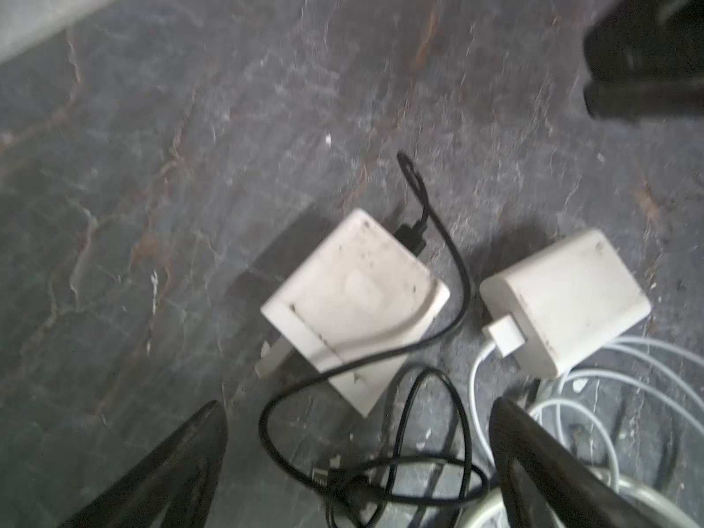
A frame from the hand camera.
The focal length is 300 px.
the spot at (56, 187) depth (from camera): 14.6 cm
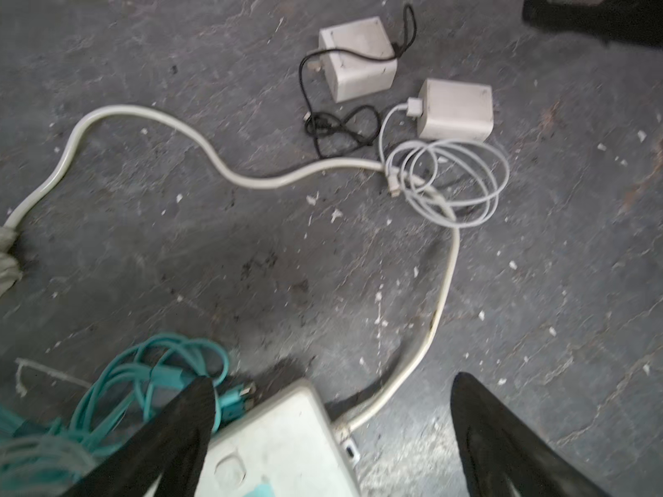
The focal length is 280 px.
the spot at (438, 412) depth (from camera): 21.4 cm
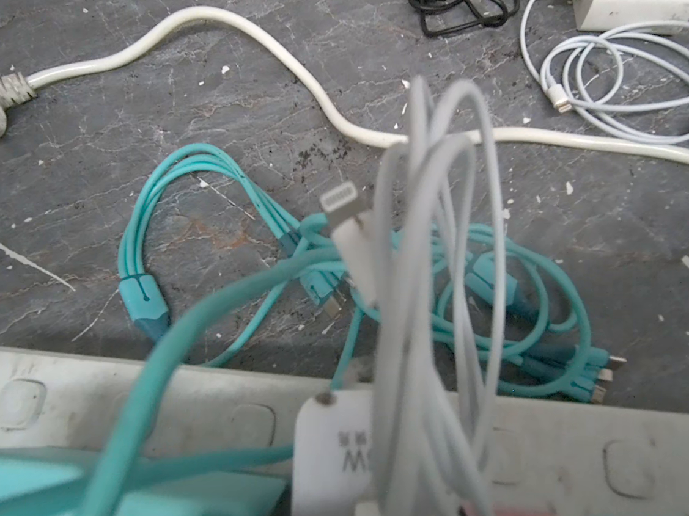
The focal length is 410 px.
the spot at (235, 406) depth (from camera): 14.4 cm
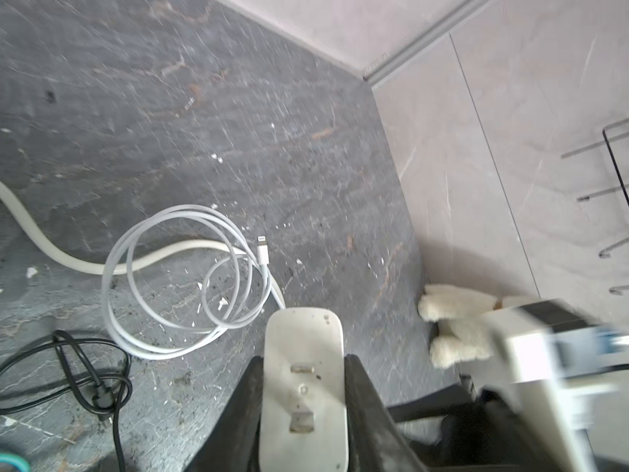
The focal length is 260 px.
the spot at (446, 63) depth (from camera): 58.1 cm
